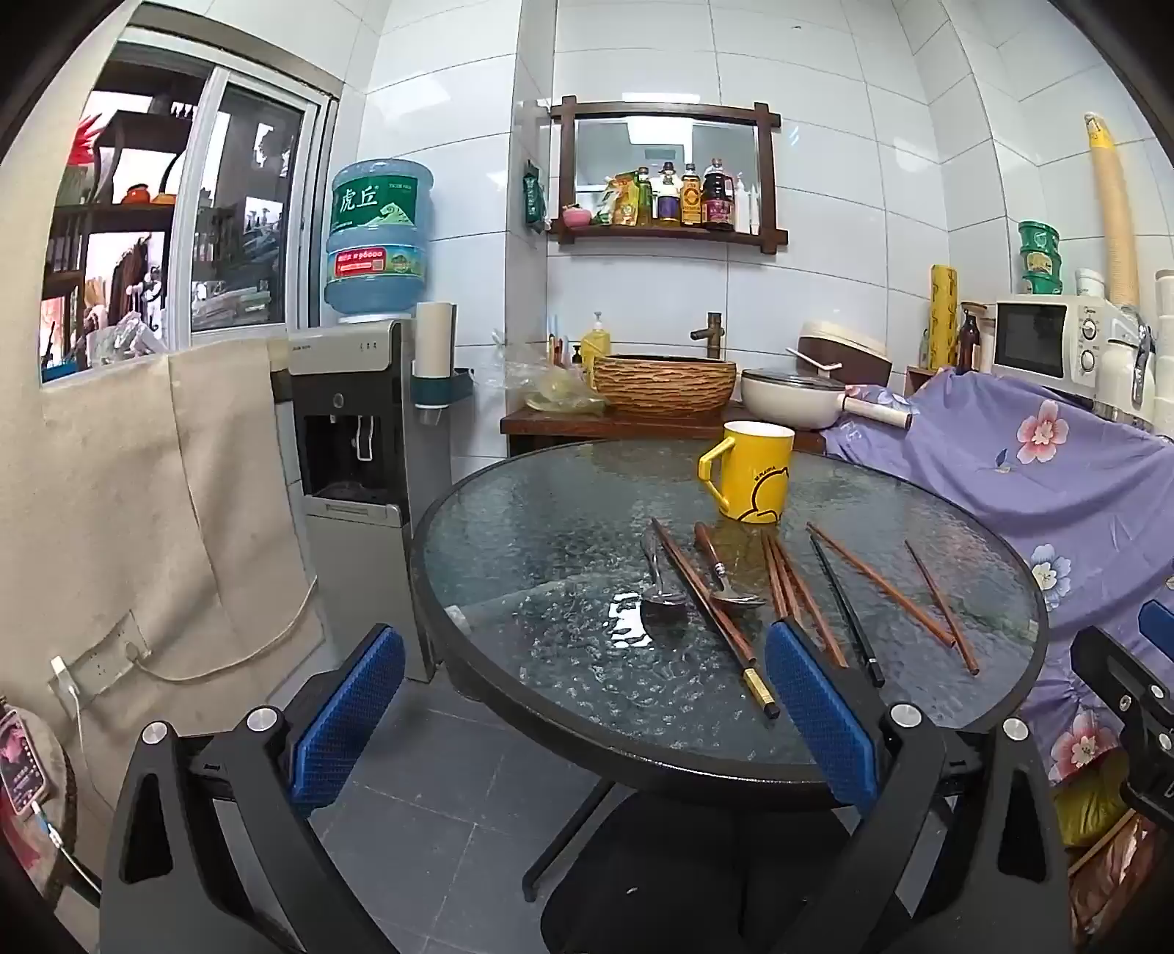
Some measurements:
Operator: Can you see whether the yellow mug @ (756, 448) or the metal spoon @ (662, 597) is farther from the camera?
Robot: The yellow mug
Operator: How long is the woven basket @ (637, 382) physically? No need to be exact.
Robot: Approximately 36 centimeters
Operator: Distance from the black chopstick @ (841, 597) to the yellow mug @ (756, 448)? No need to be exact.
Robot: Approximately 20 centimeters
